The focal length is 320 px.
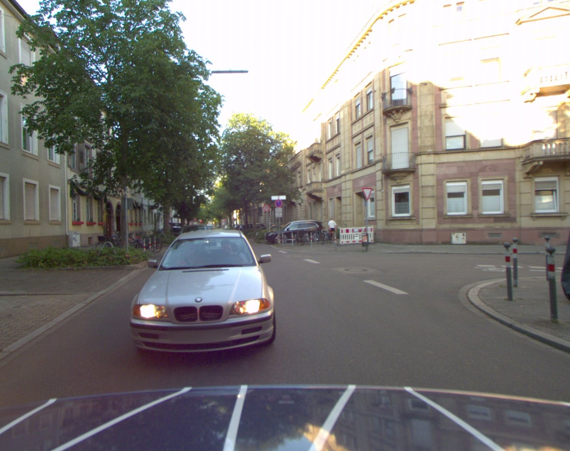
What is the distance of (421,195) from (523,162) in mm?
4914

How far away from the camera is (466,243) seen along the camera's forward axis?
61.1 ft

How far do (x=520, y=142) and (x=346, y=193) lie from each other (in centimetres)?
1059

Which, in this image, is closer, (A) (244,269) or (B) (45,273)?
(A) (244,269)

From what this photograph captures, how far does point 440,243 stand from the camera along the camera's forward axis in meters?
18.9

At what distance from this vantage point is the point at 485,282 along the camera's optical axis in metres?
9.07

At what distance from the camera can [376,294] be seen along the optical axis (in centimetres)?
743

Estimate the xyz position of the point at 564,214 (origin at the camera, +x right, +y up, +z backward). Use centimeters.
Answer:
(1367, 52, -1782)

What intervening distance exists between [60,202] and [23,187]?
12.2 ft

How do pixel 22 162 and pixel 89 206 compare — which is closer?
pixel 22 162

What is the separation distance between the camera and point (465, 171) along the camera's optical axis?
18742 mm

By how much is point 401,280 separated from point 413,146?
1215cm

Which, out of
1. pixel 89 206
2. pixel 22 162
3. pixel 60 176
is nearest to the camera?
pixel 22 162

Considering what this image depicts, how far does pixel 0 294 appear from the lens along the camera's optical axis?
7077 millimetres

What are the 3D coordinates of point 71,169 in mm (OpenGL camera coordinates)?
(-14250, 3733, -19534)

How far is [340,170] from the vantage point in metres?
28.0

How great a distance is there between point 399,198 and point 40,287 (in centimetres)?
2160

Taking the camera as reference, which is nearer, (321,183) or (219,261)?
(219,261)

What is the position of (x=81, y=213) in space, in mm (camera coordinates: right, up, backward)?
(-14548, 867, -21037)

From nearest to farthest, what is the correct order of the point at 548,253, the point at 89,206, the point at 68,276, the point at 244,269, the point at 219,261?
the point at 244,269 < the point at 219,261 < the point at 548,253 < the point at 68,276 < the point at 89,206

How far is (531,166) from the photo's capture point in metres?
17.6

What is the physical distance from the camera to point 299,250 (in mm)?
19090

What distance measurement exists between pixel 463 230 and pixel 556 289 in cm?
1510
